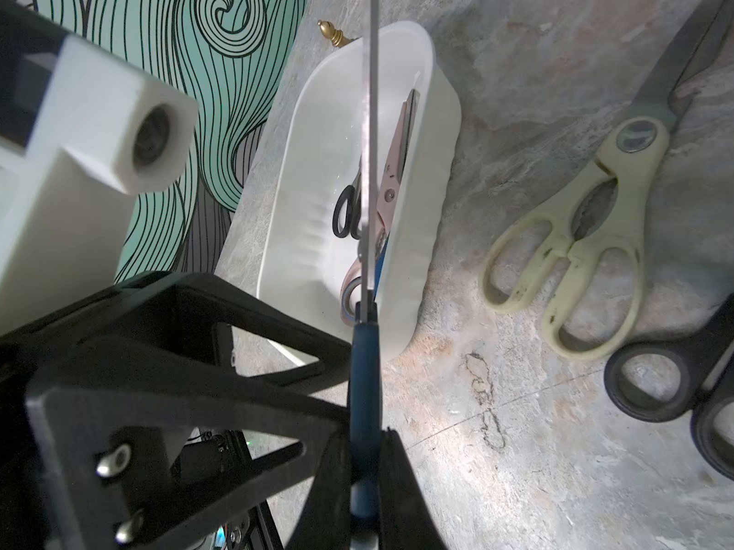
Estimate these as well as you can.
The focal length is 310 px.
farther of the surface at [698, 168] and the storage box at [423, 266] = storage box at [423, 266]
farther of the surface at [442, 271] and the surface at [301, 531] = surface at [442, 271]
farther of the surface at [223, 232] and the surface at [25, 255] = surface at [223, 232]
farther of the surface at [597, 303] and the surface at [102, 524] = surface at [597, 303]
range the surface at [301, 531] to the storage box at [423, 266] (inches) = 7.5
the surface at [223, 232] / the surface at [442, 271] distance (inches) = 18.8
